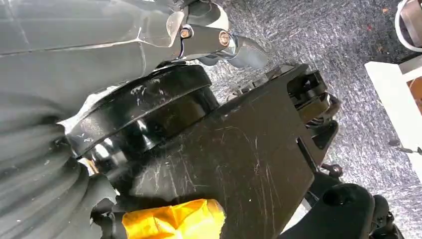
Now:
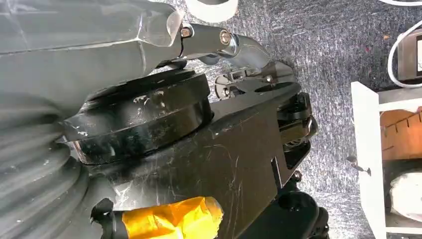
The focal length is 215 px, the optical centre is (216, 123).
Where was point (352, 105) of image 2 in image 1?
[373, 87]
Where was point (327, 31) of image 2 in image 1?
[322, 22]
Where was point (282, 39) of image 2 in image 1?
[280, 43]
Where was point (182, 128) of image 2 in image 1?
[188, 117]
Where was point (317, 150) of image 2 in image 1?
[352, 144]
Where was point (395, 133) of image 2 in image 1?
out of view
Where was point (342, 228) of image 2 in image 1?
[414, 230]
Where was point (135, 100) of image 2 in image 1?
[132, 92]
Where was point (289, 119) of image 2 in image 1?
[305, 99]
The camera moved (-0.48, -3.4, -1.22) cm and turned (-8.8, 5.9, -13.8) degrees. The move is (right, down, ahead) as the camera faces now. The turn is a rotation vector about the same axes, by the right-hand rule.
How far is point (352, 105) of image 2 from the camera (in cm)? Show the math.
In image 1: (373, 87)
Lens distortion: small
Without the rotation = (373, 87) rotated by (8.8, -5.9, 13.8) degrees = (352, 91)
Parallax in y = 91 − 105 = -14 px
Pixels from centre = 91 − 123 = -32 px
Depth = (focal length × move down − pixels from centre × move ahead) / parallax = (215 × (-3.4) − (-32) × (-1.22)) / (-14) = (-731 − 39.04) / (-14) = -770.04 / (-14) = 55.0 cm
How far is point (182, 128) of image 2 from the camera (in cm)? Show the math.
In image 1: (188, 117)
Lens distortion: small
Without the rotation = (188, 117) rotated by (8.8, -5.9, 13.8) degrees = (171, 74)
Parallax in y = 74 − 128 = -54 px
Pixels from centre = 74 − 123 = -49 px
Depth = (focal length × move down − pixels from centre × move ahead) / parallax = (215 × (-3.4) − (-49) × (-1.22)) / (-54) = (-731 − 59.78) / (-54) = -790.78 / (-54) = 14.6 cm
